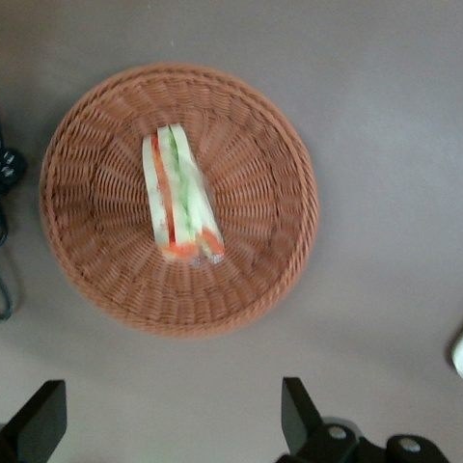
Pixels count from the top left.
- Measured from the camera, what are the coordinates of the sandwich along x right, y down, z forward? Please use centimeters.
= (-4.4, -3.7, 34.2)
